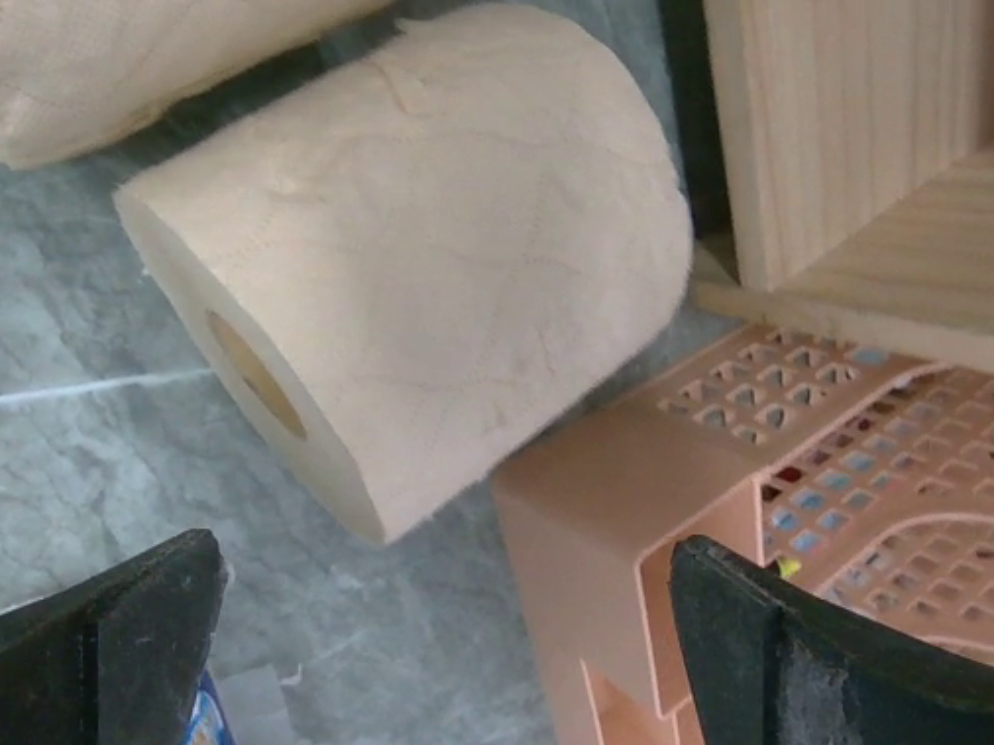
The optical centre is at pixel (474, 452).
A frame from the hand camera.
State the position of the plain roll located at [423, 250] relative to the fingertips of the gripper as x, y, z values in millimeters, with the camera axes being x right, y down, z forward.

(-8, -60, 14)

